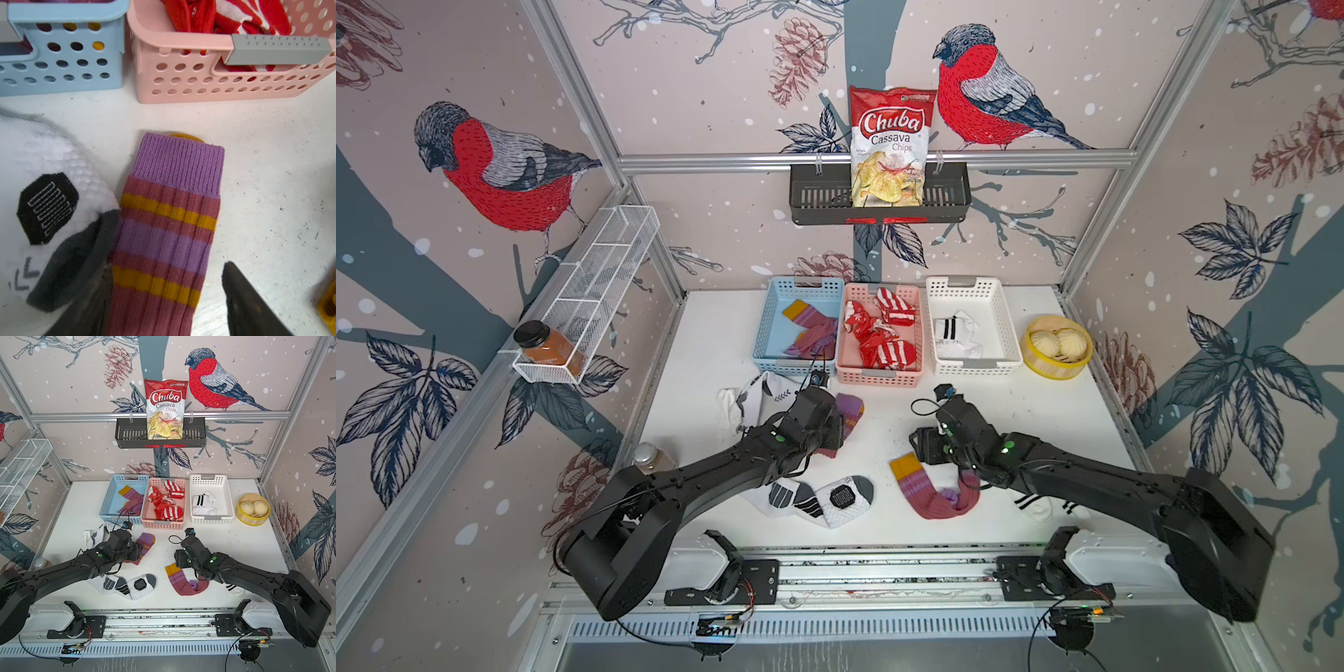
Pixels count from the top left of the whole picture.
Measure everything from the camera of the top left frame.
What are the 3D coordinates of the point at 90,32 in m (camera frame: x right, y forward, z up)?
(-0.050, 0.120, 0.083)

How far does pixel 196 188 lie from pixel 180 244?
4.3 centimetres

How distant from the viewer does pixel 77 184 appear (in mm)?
141

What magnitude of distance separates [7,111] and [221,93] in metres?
0.200

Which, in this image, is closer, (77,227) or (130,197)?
(77,227)

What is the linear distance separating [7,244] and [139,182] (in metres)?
0.101

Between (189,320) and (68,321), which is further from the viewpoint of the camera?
(189,320)

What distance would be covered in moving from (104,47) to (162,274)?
0.161 m

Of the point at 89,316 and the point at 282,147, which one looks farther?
the point at 282,147

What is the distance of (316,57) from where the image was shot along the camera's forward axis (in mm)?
141

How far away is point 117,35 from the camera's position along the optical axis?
0.127 m

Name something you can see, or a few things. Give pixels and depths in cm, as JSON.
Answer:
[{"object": "blue basket", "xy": [72, 13], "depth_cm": 10.1}, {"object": "folded maroon-purple sock", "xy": [168, 232], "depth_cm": 15.2}]

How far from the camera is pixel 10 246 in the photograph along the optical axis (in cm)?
13.1

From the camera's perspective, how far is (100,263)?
0.126 meters

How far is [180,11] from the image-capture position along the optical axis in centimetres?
18.3

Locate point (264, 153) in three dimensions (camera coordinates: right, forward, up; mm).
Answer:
(104, 204, 15)

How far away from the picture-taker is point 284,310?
0.168 metres

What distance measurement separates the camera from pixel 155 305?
13.2 cm
